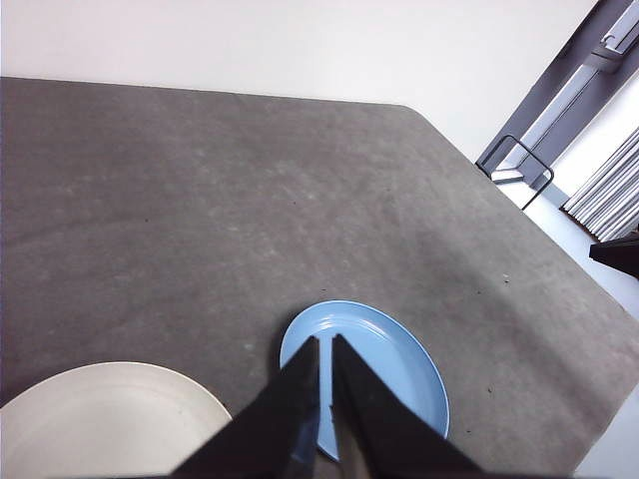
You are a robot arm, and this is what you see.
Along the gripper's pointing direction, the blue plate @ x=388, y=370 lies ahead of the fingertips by 34.1 centimeters.
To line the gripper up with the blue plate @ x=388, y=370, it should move 7.2 centimeters to the right and 26.0 centimeters down.
